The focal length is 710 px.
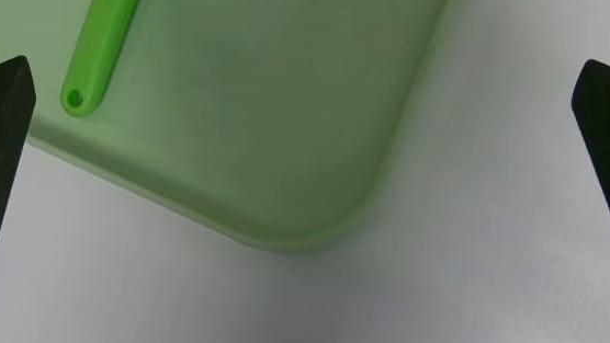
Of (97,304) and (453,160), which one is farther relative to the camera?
(97,304)

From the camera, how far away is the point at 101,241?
0.812ft

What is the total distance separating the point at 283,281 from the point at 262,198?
1.09 inches

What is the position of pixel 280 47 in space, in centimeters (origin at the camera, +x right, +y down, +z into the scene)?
(-0.9, -4.1, 23.3)

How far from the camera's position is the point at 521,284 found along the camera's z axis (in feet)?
0.736

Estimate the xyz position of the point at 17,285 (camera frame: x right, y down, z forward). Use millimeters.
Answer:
(-105, 42, 254)

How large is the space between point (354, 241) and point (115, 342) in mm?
91

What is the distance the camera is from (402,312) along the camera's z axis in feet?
0.757

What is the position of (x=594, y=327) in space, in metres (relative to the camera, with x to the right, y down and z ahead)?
(0.084, 0.045, 0.221)

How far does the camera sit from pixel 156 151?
0.242 m

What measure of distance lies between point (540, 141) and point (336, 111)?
0.062m

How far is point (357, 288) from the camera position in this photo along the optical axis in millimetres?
233

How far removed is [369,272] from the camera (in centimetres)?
23.2

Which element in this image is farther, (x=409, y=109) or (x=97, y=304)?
(x=97, y=304)

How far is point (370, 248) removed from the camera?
23.2 cm

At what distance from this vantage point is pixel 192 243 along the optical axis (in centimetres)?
24.2

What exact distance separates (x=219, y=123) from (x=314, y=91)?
33 millimetres

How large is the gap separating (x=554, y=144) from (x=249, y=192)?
9.6 centimetres

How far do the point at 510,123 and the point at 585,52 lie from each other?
0.030 meters

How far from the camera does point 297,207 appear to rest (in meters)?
0.234
